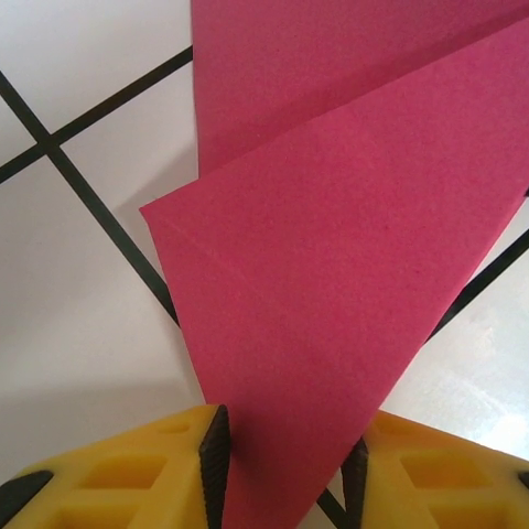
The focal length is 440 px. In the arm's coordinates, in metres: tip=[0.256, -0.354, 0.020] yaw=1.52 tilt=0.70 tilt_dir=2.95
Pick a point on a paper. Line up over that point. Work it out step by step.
Paper: pixel (326, 239)
Going straight down, the gripper lands at: (285, 425)
Gap right in the picture ≈ 0.006 m
Gap up in the picture ≈ 0.036 m
Picture right, in the arm's axes = (cos(yaw), sin(yaw)) = (cos(1.52), sin(1.52)) = (0.051, 0.999)
Picture up, in the arm's axes = (-sin(yaw), cos(yaw)) = (-0.999, 0.051)
Move = gap right · picture right + gap up · picture up = 0.006 · (0.051, 0.999) + 0.036 · (-0.999, 0.051) = (-0.036, 0.008) m
New position = tip + move = (0.256, -0.354) + (-0.036, 0.008) = (0.220, -0.346) m
Distance to move = √((-0.036)² + 0.008²) = 0.037 m
Already lined up (within 0.02 m)? 0.037 ≥ 0.02, so no
